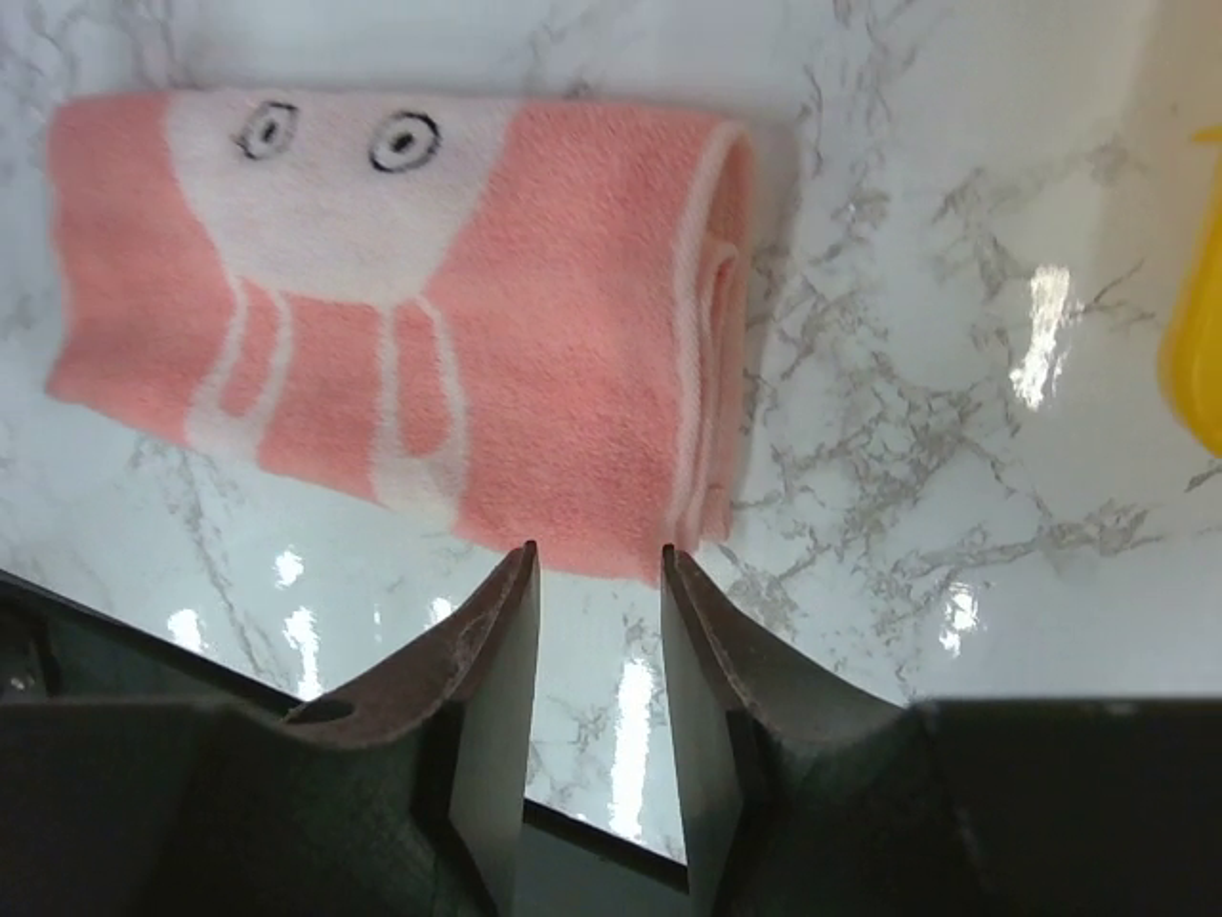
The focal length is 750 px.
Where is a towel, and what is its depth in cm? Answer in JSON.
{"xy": [451, 310], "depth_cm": 20.8}
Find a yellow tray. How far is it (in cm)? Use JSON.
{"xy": [1190, 354], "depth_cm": 11.1}
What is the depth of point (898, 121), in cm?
16.8
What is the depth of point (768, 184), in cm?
18.5
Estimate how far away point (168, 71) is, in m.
0.255
